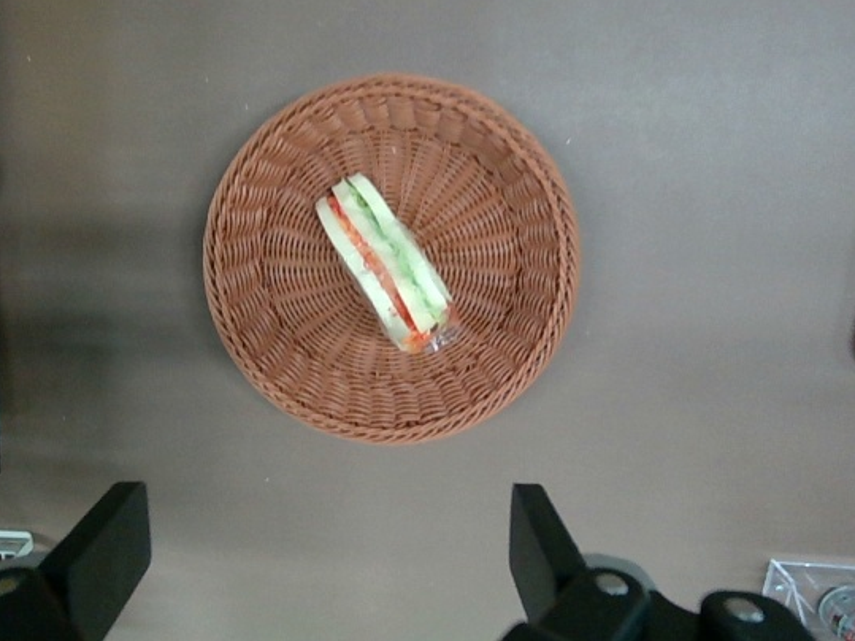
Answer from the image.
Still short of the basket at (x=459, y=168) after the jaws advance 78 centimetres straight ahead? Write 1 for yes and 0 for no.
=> 0
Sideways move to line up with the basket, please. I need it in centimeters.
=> right: 7.9
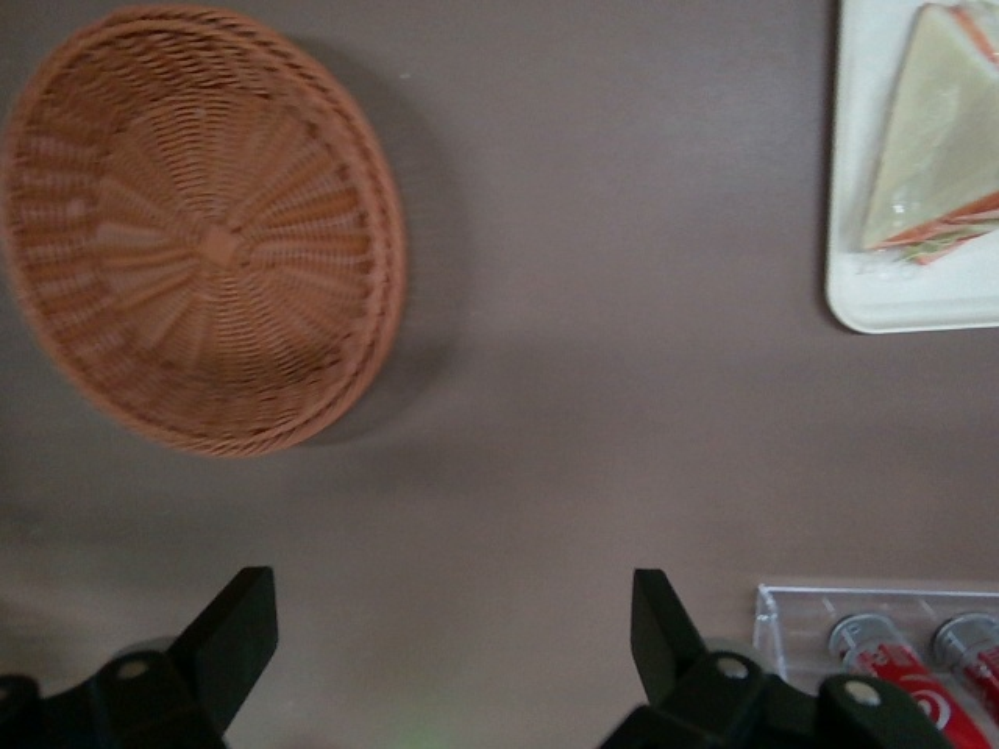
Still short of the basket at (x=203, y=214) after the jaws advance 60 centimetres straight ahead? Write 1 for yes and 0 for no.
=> 0
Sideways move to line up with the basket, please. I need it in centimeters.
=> left: 20.4
